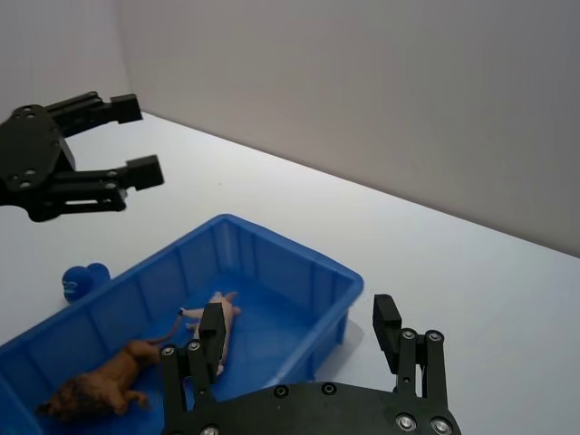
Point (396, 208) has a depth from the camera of 524 mm.
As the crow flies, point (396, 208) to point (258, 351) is 302 mm.
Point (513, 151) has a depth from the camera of 432 mm.
